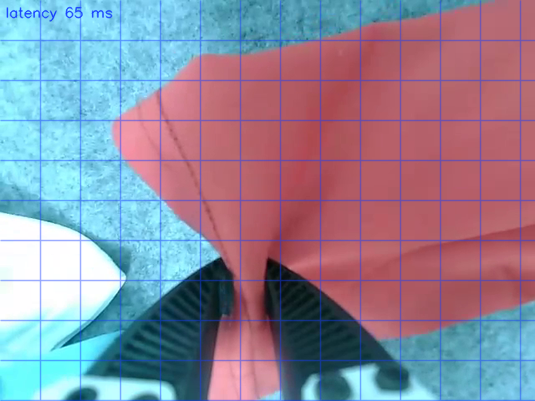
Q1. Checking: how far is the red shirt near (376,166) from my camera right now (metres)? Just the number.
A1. 0.154

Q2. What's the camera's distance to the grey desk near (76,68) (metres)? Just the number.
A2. 0.155

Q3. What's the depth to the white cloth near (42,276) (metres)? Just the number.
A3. 0.177

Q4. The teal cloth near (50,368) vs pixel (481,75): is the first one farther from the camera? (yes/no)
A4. Yes.

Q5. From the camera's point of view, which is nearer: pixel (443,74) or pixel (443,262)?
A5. pixel (443,74)

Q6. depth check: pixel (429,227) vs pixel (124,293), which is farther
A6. pixel (124,293)

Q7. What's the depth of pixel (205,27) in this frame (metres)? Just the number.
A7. 0.151

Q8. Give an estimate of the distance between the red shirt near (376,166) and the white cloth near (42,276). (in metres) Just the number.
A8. 0.159

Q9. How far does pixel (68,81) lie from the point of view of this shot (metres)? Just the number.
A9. 0.157

